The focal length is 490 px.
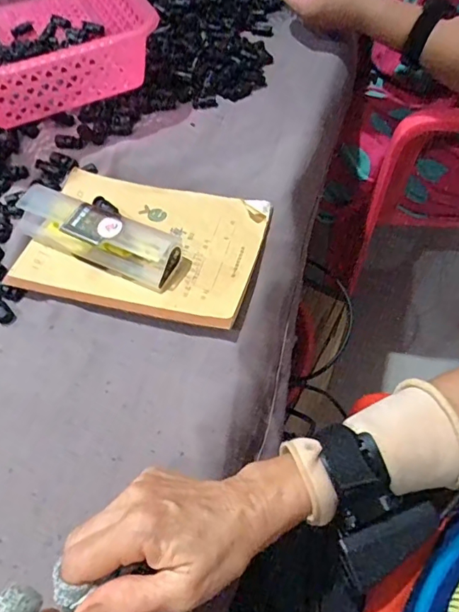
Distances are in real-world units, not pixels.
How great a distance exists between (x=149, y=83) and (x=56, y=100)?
10.6cm

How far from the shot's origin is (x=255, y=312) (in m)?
0.420

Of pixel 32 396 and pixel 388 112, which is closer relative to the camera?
pixel 32 396

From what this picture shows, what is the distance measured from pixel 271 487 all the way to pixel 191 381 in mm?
116

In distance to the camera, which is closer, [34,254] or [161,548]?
[161,548]

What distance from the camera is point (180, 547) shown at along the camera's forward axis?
26.2 centimetres

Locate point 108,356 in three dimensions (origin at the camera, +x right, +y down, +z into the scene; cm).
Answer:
(-9.8, 4.2, 40.2)

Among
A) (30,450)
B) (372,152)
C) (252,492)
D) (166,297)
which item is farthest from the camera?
(372,152)

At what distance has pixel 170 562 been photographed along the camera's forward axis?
0.260 meters

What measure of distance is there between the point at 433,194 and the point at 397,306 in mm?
352

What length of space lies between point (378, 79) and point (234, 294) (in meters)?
0.497

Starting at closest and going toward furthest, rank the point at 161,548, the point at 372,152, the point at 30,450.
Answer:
the point at 161,548 → the point at 30,450 → the point at 372,152

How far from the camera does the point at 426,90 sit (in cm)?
64.4

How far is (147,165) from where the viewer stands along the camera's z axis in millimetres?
505

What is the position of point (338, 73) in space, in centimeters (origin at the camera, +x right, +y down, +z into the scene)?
(13.9, -29.6, 61.6)

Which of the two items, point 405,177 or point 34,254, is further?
point 405,177

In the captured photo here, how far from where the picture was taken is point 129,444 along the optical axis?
359mm

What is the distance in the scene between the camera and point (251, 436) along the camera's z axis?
386mm

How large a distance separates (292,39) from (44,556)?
24.88 inches

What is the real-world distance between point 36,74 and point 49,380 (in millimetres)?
294

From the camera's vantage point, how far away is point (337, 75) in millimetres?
616

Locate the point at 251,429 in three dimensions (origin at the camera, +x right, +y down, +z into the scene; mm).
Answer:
(18, 98, 387)

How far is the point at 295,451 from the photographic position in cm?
30.7
